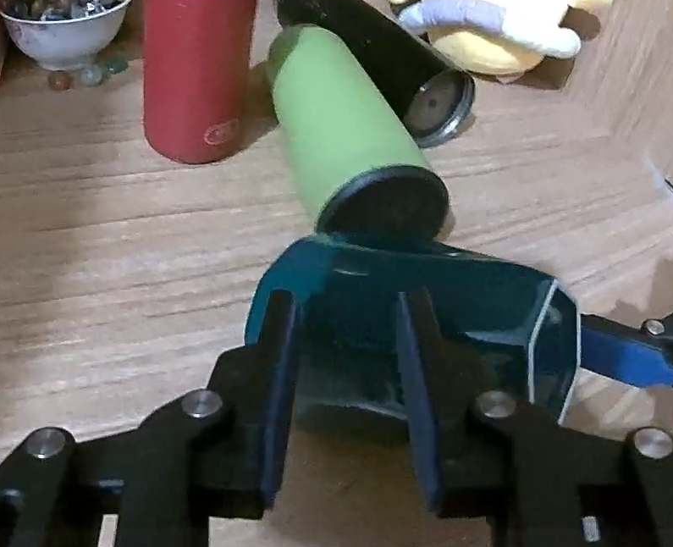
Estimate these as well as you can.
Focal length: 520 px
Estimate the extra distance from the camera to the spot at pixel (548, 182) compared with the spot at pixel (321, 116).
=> 10.6 centimeters
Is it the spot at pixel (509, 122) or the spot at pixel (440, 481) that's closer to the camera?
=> the spot at pixel (440, 481)
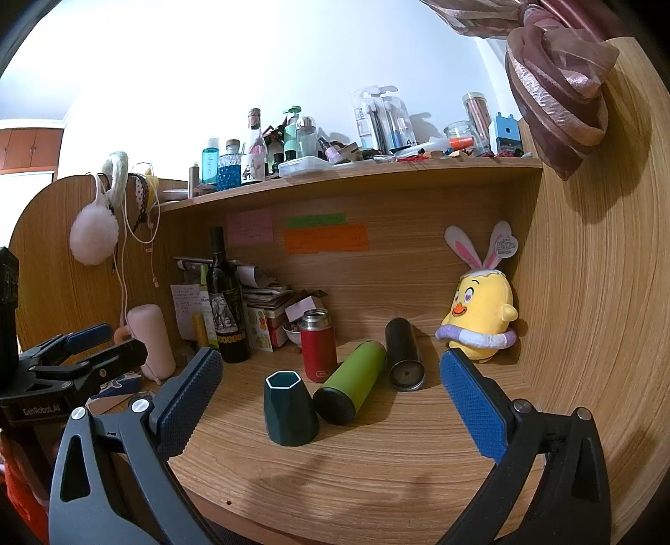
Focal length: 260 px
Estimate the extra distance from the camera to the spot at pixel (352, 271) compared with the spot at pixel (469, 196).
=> 12.1 centimeters
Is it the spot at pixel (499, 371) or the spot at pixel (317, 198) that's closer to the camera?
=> the spot at pixel (499, 371)
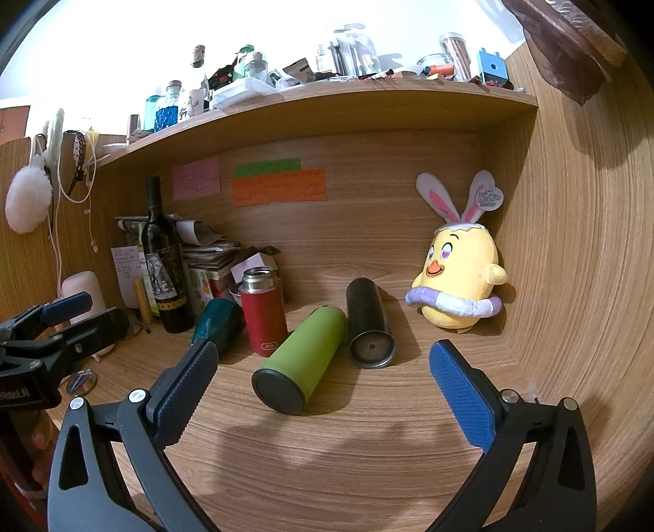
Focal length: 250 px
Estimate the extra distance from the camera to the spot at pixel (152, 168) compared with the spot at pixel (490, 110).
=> 26.1 centimeters
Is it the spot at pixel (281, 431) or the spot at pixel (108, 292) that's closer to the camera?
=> the spot at pixel (281, 431)
